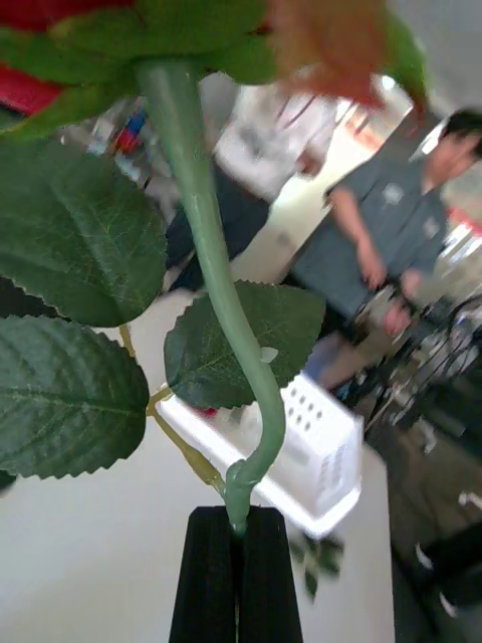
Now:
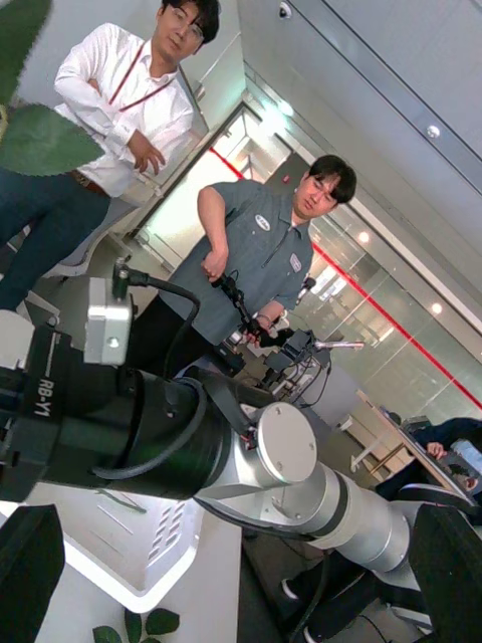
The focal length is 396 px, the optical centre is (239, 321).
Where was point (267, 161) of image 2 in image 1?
[386, 117]
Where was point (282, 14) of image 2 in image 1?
out of view
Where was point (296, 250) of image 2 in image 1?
[430, 216]
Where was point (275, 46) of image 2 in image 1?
out of view
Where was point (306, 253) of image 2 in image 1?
[441, 217]
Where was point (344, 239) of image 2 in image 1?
[480, 194]
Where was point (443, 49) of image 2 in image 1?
out of view
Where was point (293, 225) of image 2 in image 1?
[427, 190]
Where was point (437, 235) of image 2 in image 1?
out of view
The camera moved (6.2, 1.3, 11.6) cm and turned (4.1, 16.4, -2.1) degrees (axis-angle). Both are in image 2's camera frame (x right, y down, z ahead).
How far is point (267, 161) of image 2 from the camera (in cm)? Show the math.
Same point in image 1: (386, 117)
Lens distortion: small
Corrected for the turn = (386, 117) rotated by (-4.1, -16.4, 2.1) degrees = (270, 166)
Disparity in y = 166 - 161 = 5 px, too small to triangulate
Estimated depth ≈ 518.5 cm
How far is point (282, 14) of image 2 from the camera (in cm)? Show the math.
Same point in image 1: out of view, so can't triangulate
Estimated depth ≈ 328.8 cm
